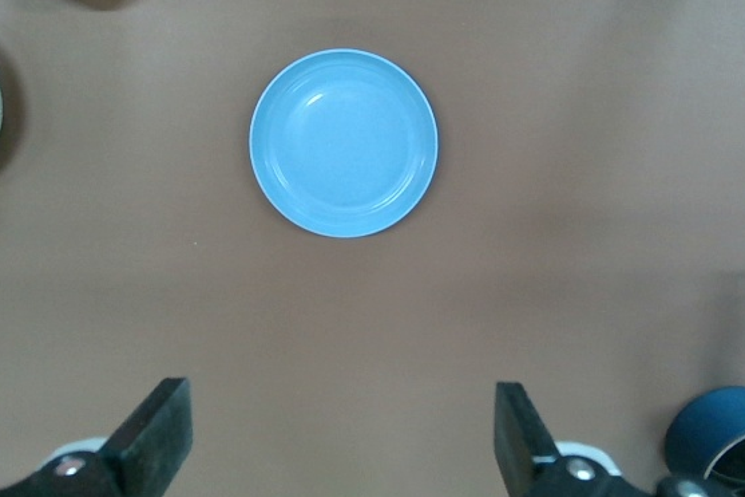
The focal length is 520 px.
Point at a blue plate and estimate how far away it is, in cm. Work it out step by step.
Position in the image: (345, 144)
Endpoints: (249, 143), (438, 143)
Span in pixels = 438 − 249 = 189 px
Physical span ≈ 20.2 cm
Depth = focal length × physical span / span in pixels = 520 × 20.2 / 189 = 55.6 cm
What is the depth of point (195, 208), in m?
0.59
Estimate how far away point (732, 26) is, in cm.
54.1
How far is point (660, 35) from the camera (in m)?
0.54
